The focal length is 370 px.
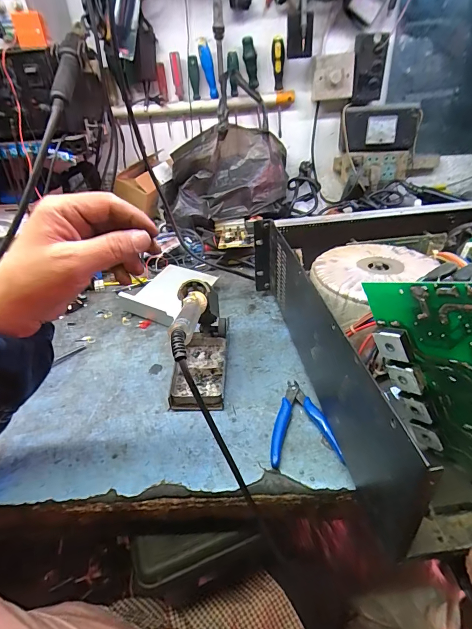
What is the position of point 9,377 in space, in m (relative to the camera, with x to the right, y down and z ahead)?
(-0.190, 0.053, 0.308)

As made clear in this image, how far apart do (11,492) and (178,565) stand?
0.20 m

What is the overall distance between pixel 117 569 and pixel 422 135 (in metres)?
1.39

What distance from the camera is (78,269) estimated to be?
285mm

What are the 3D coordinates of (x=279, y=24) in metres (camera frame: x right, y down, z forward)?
(0.093, -0.615, 0.780)

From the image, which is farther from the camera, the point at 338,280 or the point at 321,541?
the point at 321,541

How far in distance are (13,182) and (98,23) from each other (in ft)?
1.20

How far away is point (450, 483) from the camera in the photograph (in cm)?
35.0

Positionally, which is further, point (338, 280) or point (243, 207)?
point (243, 207)

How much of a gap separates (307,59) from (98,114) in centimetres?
48.5

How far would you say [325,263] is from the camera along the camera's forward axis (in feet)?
1.69

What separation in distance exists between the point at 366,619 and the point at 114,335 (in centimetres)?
76.5

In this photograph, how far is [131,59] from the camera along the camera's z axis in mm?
769

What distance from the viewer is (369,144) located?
894 mm

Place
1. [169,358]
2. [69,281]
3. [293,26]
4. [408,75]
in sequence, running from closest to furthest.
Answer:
1. [69,281]
2. [169,358]
3. [293,26]
4. [408,75]

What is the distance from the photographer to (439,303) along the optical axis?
26.2cm

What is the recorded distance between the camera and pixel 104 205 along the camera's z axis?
0.31 m

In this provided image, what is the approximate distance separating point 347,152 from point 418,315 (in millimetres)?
752

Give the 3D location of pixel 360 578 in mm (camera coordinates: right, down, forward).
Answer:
(247, 524, 730)

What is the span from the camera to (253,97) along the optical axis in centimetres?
88.5

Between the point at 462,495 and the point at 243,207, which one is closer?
the point at 462,495

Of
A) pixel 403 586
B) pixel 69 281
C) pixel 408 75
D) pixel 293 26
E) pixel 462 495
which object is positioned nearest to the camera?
pixel 69 281

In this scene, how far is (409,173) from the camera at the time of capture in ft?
3.22
